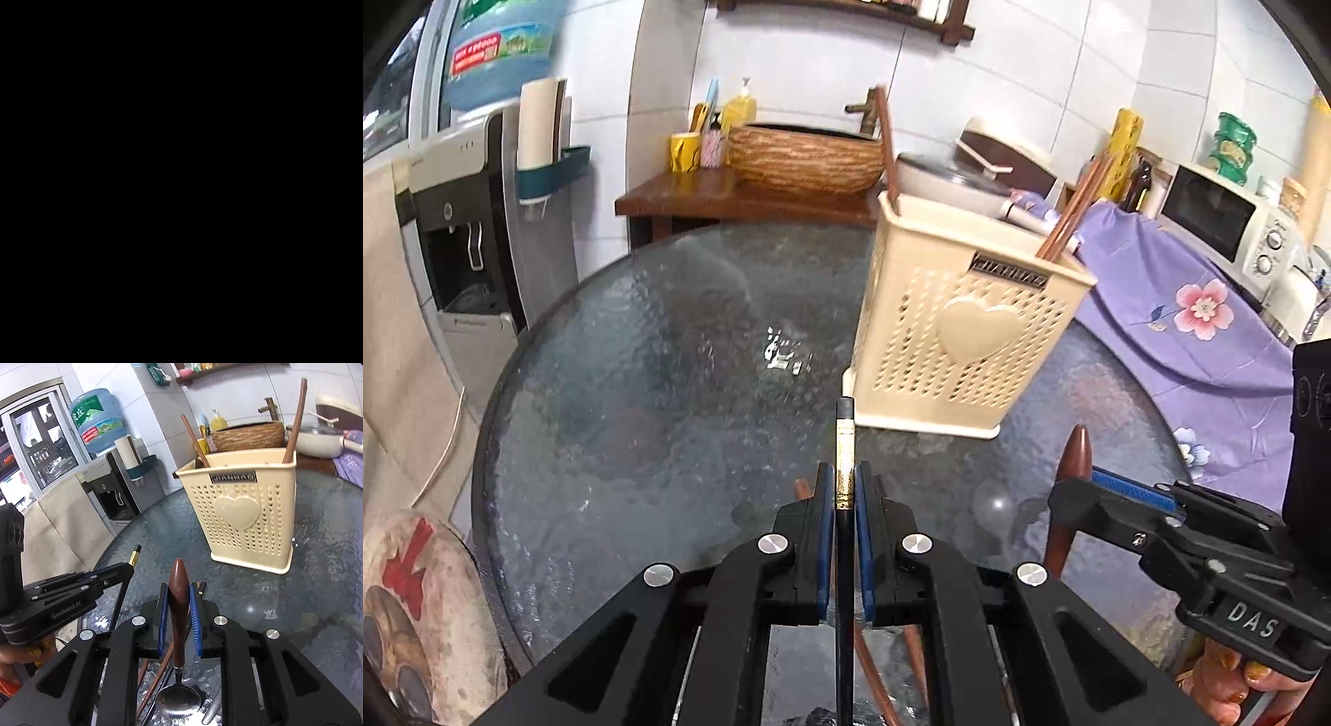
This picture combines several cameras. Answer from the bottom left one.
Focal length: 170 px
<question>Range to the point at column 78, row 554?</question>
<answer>approx. 96.3 centimeters</answer>
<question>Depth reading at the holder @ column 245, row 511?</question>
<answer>approx. 18.4 centimeters</answer>
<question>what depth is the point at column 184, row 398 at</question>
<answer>approx. 86.0 centimeters</answer>
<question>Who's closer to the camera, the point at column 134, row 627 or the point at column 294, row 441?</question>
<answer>the point at column 134, row 627</answer>
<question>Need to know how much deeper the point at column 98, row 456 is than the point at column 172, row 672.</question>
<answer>approx. 66.1 centimeters</answer>
